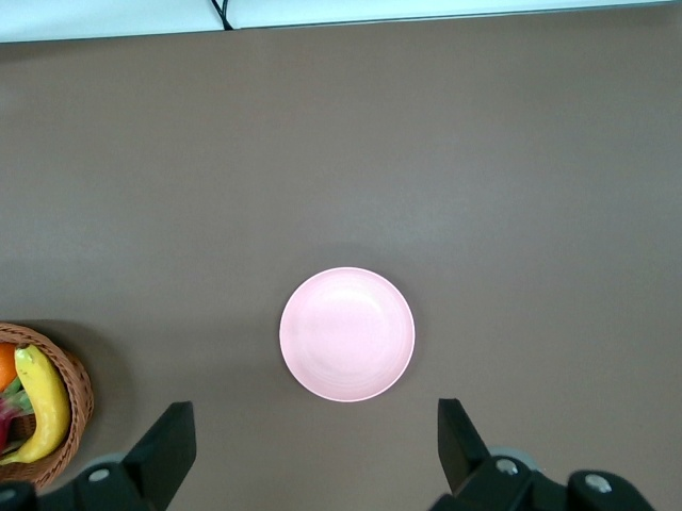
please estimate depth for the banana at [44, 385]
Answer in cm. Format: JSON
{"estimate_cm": 55.4}

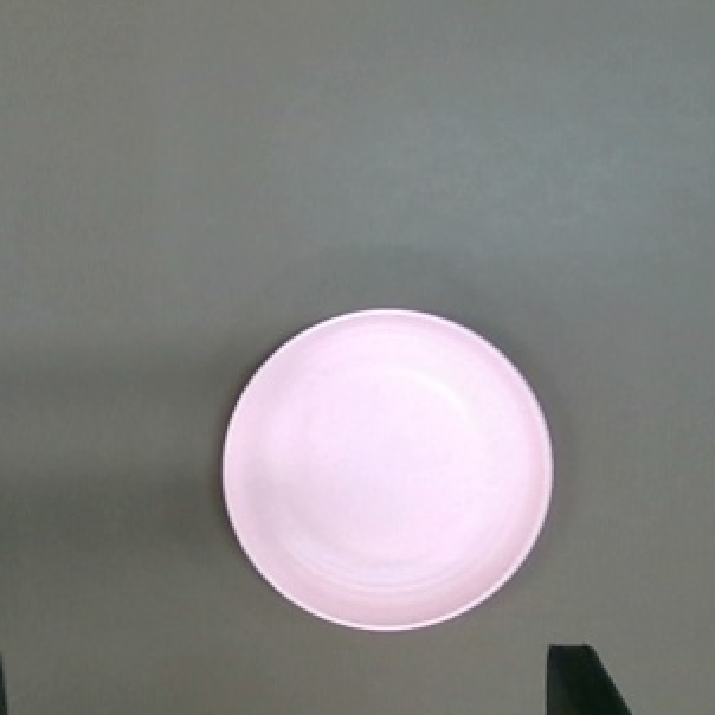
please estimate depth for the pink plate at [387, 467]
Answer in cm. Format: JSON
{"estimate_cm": 56.7}

